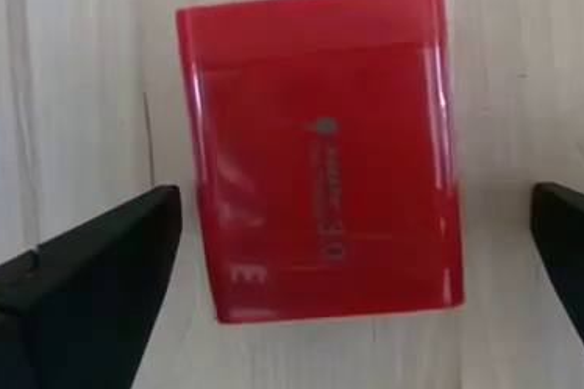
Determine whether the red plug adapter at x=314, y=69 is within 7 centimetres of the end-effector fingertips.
yes
